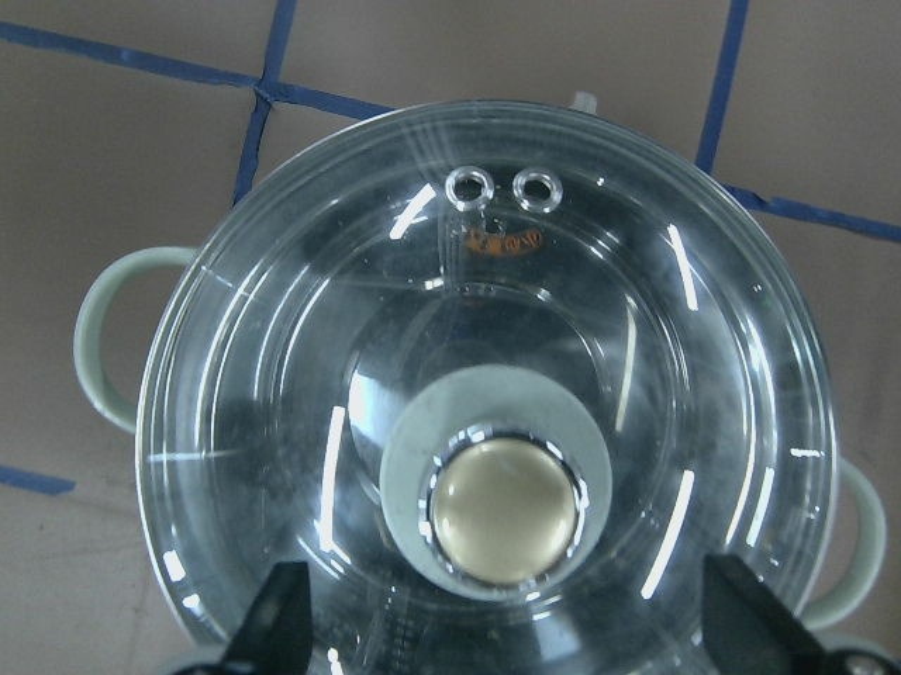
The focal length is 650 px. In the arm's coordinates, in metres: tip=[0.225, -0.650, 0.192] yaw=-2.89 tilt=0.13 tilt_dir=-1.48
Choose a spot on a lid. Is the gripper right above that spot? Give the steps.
Lid: at (501, 380)
Where the gripper would land: (500, 570)
Offset right in the picture ≈ 0.002 m
Offset up in the picture ≈ 0.046 m
Picture right, in the arm's axes = (cos(yaw), sin(yaw)) = (cos(-2.89), sin(-2.89)) = (-0.969, -0.249)
Picture up, in the arm's axes = (-sin(yaw), cos(yaw)) = (0.249, -0.969)
Move = offset right × picture right + offset up × picture up = 0.002 × (-0.969, -0.249) + 0.046 × (0.249, -0.969) = (0.010, -0.045) m
Target = tip + move = (0.225, -0.650) + (0.010, -0.045) = (0.235, -0.695) m
Distance to move = √(0.010² + (-0.045)²) = 0.046 m
Lined up (within 0.02 m)? 0.046 ≥ 0.02, so no
